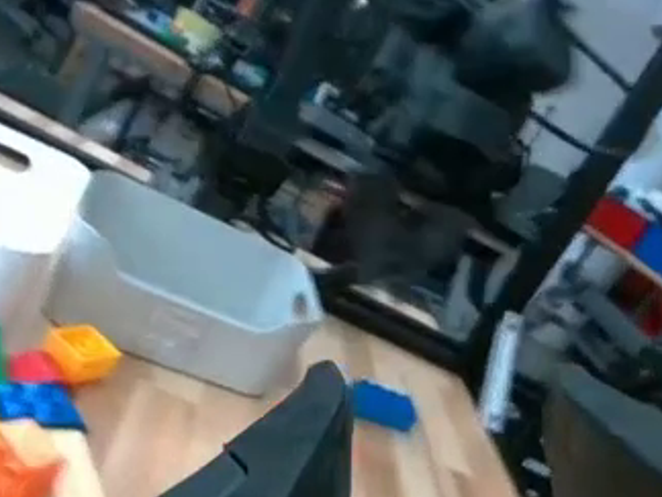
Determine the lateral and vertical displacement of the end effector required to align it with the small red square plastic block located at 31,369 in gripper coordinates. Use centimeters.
left: 22; down: 12
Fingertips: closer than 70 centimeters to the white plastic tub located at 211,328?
Yes.
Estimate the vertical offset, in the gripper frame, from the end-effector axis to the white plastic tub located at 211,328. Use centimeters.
down: 14
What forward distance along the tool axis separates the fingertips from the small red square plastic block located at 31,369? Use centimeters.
25
